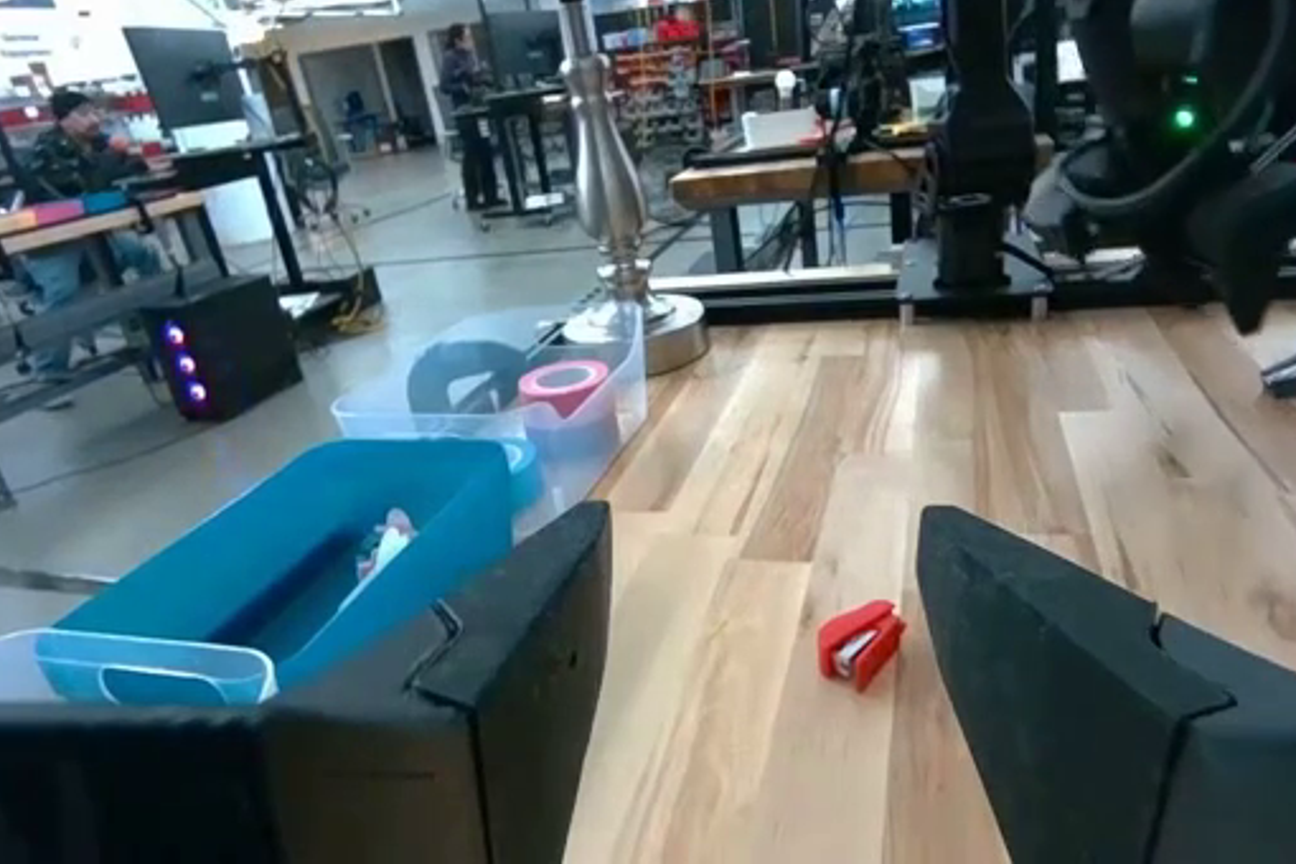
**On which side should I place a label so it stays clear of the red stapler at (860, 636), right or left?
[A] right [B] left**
[B]

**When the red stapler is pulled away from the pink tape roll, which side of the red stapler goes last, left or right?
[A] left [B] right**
[A]

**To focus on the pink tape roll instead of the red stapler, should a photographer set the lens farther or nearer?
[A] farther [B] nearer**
[A]

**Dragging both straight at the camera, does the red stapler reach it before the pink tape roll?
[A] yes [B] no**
[A]

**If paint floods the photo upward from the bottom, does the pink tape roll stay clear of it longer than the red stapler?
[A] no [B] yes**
[B]

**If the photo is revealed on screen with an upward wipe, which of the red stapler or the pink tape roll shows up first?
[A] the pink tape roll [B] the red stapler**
[B]

